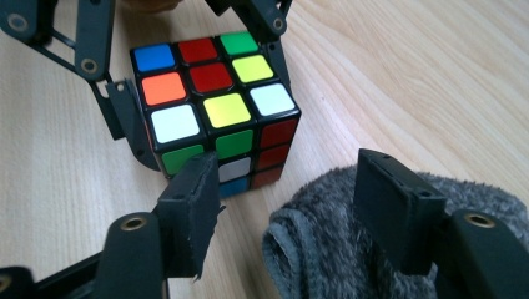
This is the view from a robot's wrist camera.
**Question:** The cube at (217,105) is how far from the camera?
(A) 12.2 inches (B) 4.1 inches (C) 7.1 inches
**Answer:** B

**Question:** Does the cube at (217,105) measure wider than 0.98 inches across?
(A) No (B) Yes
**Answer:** B

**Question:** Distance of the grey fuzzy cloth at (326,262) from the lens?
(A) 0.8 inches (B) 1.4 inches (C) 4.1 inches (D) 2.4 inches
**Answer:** C

